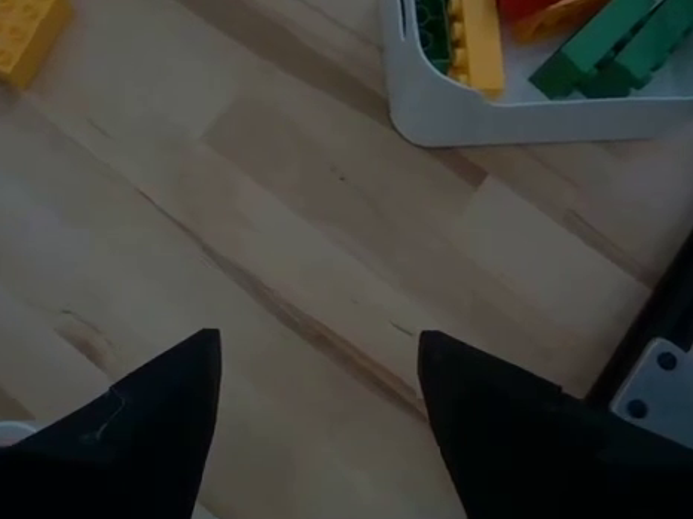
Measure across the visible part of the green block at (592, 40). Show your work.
Real span: about 2.0 cm
Opposite edges: (582, 30), (607, 55)
Apparent span = sqrt((607 - 582)^2 + (55 - 30)^2) = 35 px
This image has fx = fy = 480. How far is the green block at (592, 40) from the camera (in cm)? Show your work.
Distance from the camera = focal length * real span / apparent span = 480 * 2.0 / 35 = 27.4 cm
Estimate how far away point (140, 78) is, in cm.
29.9
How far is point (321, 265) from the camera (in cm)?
27.9
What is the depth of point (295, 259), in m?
0.279
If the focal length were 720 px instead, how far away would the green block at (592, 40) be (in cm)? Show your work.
Distance from the camera = focal length * real span / apparent span = 720 * 2.0 / 35 = 41.1 cm
